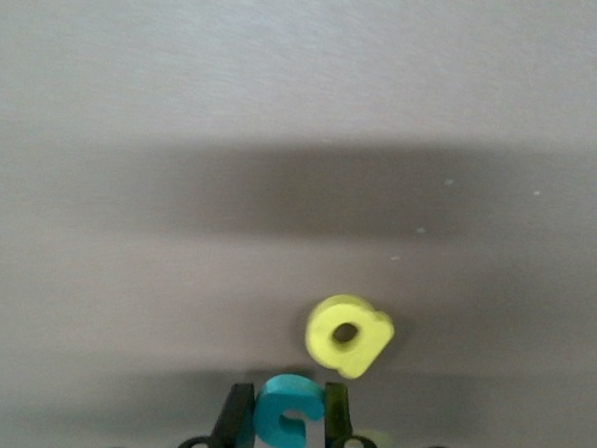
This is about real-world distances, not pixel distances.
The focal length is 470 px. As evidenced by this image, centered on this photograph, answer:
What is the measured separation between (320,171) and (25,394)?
0.451ft

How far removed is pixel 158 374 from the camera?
170mm

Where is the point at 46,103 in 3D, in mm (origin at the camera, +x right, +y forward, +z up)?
(-78, 146, 37)

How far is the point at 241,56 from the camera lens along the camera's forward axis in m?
0.140

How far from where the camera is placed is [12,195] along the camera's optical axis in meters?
0.154

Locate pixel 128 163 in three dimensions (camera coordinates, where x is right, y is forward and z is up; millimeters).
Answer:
(-54, 150, 19)

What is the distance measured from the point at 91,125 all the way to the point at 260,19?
6.2 cm

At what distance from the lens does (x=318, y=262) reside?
156 mm

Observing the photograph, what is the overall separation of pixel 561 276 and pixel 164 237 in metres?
0.135

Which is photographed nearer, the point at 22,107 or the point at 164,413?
the point at 22,107

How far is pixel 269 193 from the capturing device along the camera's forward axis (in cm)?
15.1

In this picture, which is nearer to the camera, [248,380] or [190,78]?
[190,78]

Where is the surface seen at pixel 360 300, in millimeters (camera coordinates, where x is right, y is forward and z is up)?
(21, 158, -26)

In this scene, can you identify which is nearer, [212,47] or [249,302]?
[212,47]

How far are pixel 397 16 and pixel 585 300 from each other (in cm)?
11.4

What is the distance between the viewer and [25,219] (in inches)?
6.15

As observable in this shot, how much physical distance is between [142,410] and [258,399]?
0.178 ft

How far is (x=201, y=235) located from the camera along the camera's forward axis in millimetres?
155

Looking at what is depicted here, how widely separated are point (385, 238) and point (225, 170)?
56 mm

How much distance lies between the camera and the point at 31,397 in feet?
0.572

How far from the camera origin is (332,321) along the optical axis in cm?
15.5
